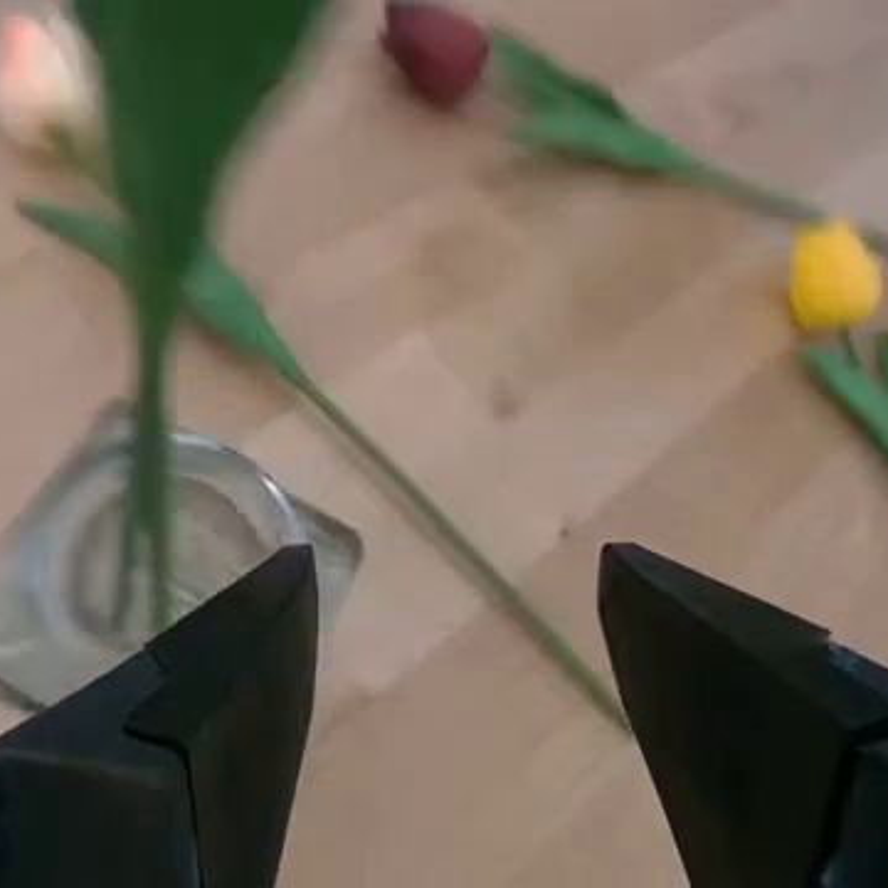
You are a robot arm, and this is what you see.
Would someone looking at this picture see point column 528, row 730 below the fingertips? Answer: Yes.
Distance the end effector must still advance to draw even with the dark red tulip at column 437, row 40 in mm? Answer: Approximately 252 millimeters.
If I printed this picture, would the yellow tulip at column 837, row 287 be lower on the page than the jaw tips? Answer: No.
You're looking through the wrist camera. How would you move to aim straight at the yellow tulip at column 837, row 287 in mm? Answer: Right: 180 millimeters, up: 7 millimeters.
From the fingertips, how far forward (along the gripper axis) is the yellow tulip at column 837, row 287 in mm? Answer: Approximately 240 millimeters.
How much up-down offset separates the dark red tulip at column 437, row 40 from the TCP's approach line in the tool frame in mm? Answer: Up: 101 millimeters.
